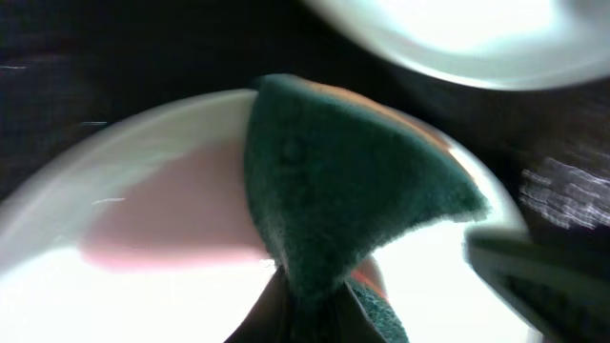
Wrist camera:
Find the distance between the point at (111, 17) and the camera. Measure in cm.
Close to 8.7 cm.
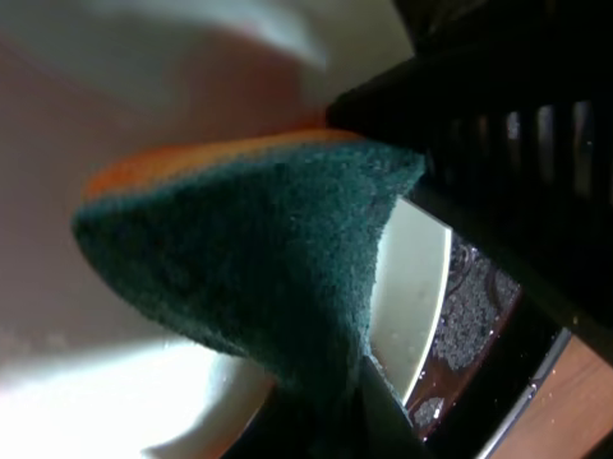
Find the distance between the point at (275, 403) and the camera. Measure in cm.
Close to 7.0 cm.
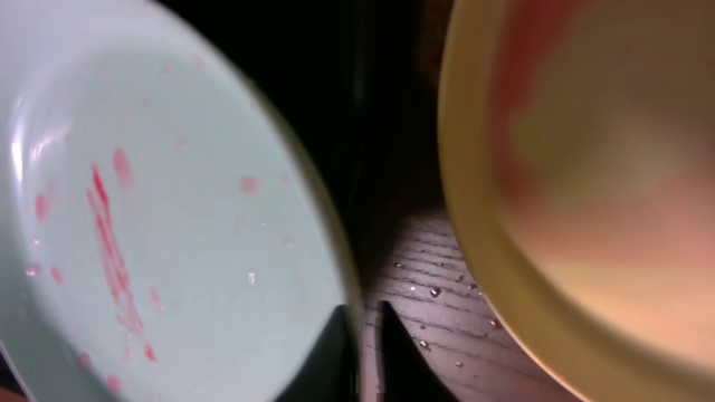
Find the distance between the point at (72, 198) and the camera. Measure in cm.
Close to 14.8 cm.
